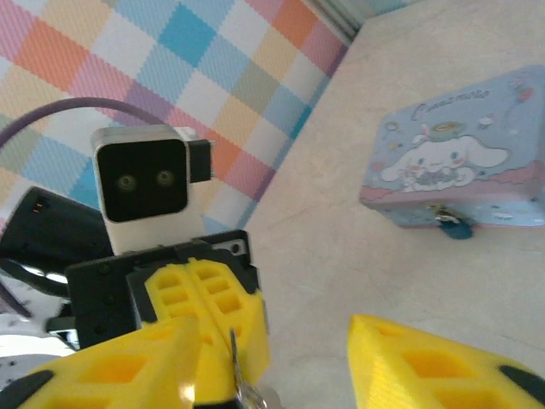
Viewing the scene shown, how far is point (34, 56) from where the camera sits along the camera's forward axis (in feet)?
1.897

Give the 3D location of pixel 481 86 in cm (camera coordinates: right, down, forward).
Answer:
(20.7, -11.6, 33.5)

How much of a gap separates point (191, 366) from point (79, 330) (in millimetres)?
105

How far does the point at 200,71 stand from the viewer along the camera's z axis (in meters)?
0.701

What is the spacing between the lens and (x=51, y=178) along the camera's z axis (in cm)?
63.1

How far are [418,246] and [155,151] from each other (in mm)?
336

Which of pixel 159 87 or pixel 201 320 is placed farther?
pixel 159 87

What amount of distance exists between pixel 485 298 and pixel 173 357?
0.335 meters

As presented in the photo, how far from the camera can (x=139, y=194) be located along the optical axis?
0.167 meters

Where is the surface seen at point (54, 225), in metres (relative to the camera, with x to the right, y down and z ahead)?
(-0.140, 0.014, 0.214)

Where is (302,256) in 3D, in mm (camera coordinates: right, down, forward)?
(48, 85, 554)

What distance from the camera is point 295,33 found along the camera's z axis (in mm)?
766

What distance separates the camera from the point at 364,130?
579 mm

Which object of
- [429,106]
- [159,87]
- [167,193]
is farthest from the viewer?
[159,87]

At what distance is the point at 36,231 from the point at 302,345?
0.368m

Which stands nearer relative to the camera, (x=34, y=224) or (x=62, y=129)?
(x=34, y=224)

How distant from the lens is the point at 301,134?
0.746 metres

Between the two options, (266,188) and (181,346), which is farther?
(266,188)

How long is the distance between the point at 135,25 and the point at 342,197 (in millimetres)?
502

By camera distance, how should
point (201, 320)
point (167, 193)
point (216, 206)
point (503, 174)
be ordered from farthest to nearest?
1. point (216, 206)
2. point (503, 174)
3. point (167, 193)
4. point (201, 320)

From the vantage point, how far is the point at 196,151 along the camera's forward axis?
17.2 cm

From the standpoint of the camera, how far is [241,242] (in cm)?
21.1

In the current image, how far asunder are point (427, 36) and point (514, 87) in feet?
1.013
